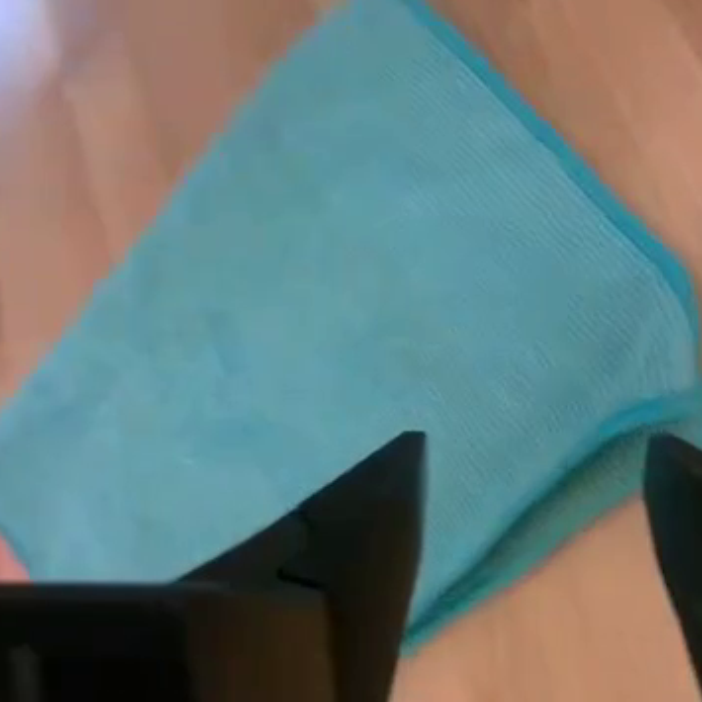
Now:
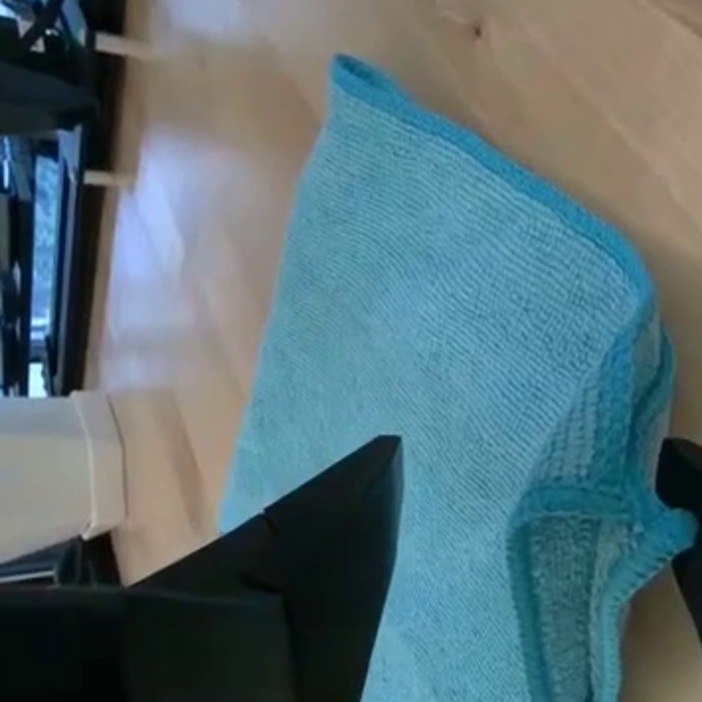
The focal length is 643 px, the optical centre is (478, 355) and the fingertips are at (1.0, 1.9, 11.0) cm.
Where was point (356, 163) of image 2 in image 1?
[366, 55]
